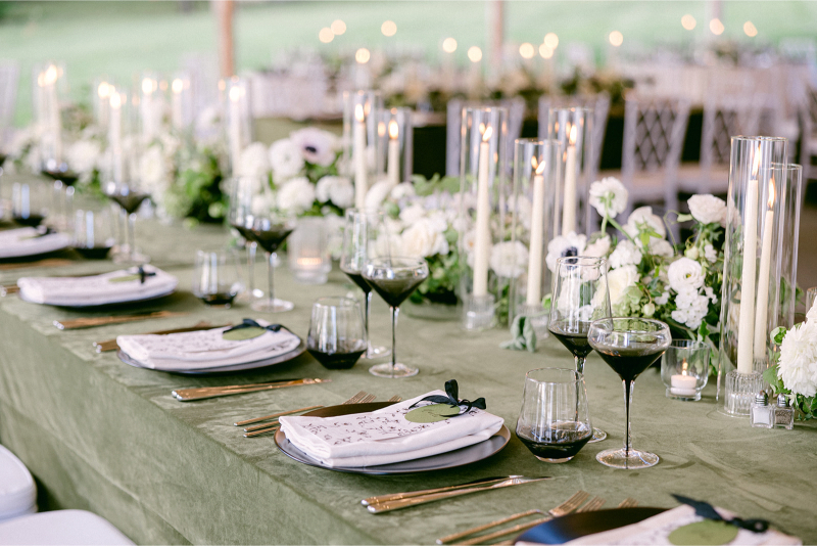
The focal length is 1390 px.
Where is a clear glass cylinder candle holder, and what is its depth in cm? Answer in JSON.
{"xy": [752, 262], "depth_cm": 173.0}
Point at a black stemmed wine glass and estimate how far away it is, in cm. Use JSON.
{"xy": [578, 307], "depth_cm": 162.2}
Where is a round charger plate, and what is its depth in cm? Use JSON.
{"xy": [403, 465], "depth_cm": 153.4}
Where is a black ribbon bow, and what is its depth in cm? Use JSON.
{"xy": [716, 516], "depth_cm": 138.6}
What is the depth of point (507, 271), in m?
2.142
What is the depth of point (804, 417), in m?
1.718
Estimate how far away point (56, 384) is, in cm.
206.6
